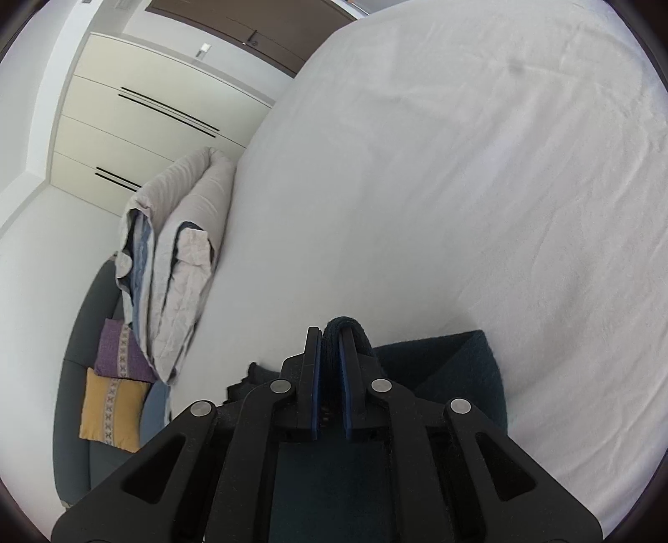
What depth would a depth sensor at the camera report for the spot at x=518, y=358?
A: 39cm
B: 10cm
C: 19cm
B

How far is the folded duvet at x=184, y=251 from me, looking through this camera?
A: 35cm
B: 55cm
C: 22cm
B

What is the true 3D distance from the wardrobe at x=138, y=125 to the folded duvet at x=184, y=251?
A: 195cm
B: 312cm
A

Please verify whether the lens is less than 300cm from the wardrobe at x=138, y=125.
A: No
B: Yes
B

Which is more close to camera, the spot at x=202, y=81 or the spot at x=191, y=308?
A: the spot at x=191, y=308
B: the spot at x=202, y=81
A

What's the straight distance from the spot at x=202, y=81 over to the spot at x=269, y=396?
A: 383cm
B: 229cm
B

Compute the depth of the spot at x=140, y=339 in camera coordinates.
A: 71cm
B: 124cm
A

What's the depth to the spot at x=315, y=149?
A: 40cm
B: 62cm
A

